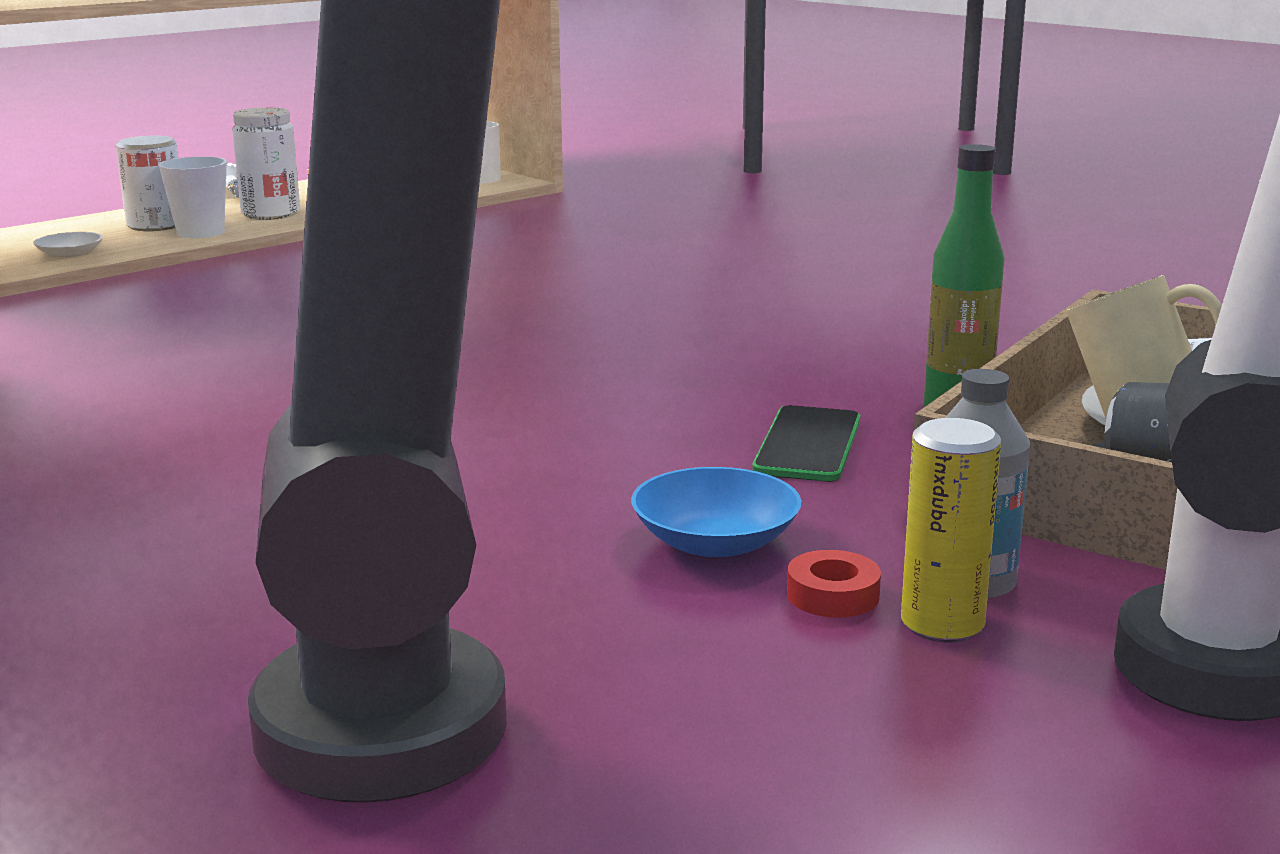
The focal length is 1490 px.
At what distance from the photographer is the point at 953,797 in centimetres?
78.6

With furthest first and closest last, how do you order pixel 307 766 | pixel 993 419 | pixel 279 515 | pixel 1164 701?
pixel 993 419 > pixel 1164 701 > pixel 307 766 > pixel 279 515

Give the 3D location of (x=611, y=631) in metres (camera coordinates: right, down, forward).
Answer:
(-0.018, 0.131, 0.954)

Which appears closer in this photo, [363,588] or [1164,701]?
[363,588]

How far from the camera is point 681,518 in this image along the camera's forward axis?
110.1 centimetres

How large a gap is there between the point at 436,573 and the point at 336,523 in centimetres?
5.7

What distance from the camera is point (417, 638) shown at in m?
0.792

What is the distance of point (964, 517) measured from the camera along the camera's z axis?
2.963ft

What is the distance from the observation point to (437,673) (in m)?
0.813

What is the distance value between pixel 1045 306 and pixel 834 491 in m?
0.575

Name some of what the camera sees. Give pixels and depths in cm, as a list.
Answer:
- bowl (716, 509): 111.2 cm

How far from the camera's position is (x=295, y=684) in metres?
0.829

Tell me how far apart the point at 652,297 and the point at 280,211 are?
0.581m

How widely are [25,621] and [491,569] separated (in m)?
0.305

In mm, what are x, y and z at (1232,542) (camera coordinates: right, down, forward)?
(332, 65, 837)

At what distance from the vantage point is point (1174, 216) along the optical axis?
2.012 meters

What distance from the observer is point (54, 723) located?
857mm

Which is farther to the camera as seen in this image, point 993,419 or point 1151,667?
point 993,419
